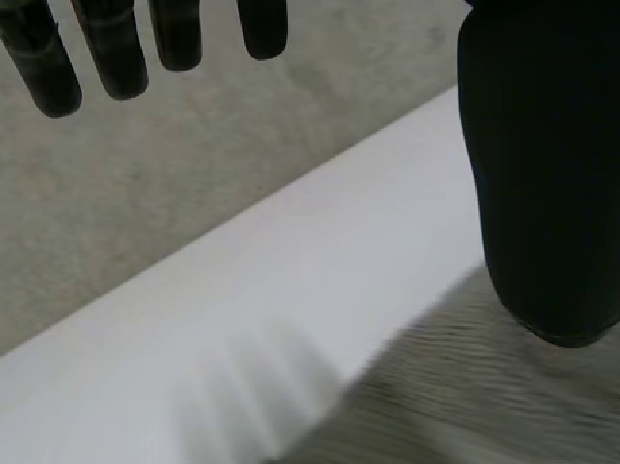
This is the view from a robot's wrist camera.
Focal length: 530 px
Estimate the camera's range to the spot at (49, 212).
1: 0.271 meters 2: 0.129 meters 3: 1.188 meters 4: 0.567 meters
4
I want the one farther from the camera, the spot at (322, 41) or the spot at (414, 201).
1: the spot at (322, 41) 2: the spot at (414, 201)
1
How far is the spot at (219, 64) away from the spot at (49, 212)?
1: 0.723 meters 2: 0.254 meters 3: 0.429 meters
2
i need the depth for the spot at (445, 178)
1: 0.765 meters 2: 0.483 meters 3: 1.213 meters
2
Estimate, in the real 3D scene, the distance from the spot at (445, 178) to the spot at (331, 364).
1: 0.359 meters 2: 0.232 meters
2
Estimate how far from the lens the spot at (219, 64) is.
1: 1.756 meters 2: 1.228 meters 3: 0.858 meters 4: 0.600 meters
4
